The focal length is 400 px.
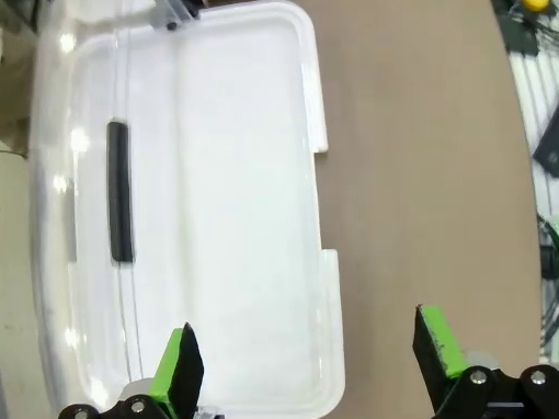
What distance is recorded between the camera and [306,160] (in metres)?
0.410

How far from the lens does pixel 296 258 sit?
16.15 inches

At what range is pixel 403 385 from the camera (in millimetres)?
398

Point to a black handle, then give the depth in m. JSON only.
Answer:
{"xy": [118, 191], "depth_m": 0.231}

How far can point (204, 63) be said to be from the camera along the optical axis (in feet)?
1.412

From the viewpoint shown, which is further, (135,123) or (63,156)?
(135,123)

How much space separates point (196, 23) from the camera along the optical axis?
1.367 ft

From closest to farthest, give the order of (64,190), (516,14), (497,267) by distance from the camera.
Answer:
(64,190), (497,267), (516,14)

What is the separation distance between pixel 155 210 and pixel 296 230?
0.158 m

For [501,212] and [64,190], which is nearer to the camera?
[64,190]

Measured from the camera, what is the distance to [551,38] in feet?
1.706

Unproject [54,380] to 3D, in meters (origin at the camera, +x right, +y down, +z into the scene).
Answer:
(-0.185, 0.141, 0.271)

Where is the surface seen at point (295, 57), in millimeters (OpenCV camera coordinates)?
(18, -168, 418)

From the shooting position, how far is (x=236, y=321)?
16.17 inches

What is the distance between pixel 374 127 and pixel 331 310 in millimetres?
200

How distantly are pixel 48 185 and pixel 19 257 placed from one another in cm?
143.2

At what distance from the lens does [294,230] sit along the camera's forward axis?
41.2 centimetres

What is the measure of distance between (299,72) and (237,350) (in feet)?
1.011
